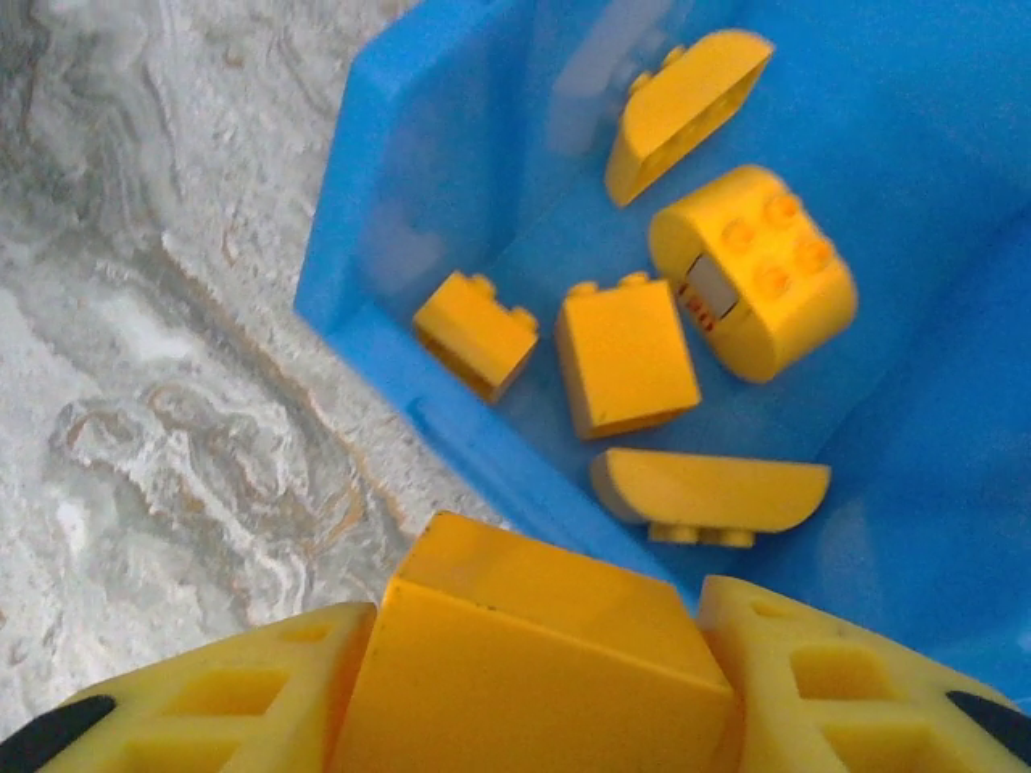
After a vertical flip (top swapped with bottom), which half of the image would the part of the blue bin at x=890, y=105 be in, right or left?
Right

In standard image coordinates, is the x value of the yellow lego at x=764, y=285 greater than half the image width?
Yes

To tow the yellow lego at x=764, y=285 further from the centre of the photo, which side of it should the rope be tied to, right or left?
Right

